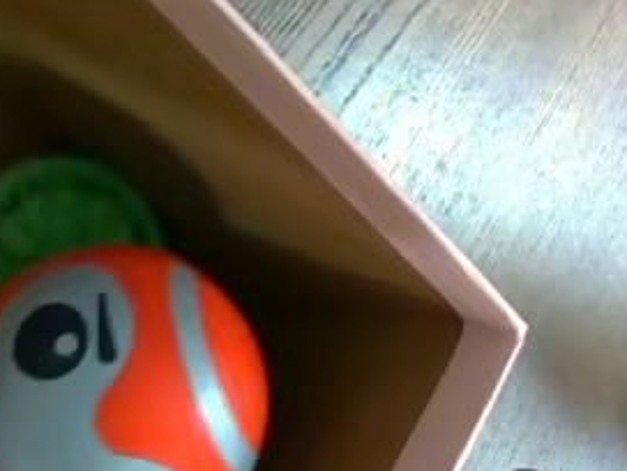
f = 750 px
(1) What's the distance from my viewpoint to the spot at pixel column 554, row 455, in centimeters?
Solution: 31.3 centimeters
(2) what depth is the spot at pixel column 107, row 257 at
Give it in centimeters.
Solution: 13.9 centimeters
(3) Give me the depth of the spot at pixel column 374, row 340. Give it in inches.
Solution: 6.1 inches
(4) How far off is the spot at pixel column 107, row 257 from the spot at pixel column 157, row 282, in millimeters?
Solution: 12 millimeters
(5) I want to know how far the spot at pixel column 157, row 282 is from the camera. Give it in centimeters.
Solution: 13.5 centimeters
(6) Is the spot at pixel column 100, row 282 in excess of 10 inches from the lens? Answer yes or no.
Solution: no
